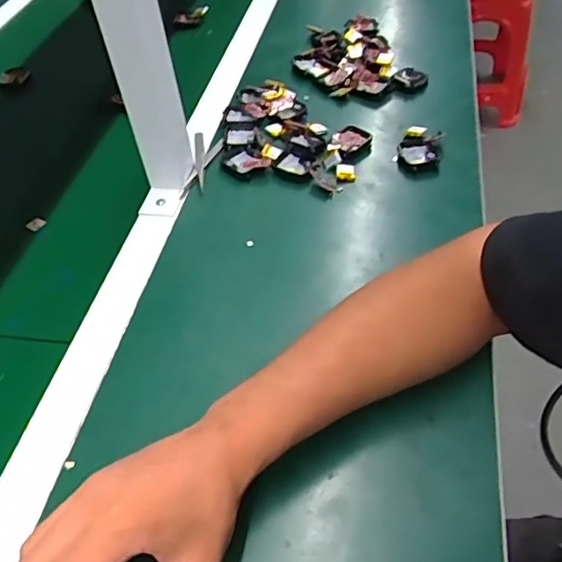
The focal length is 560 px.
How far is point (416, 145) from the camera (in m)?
0.607
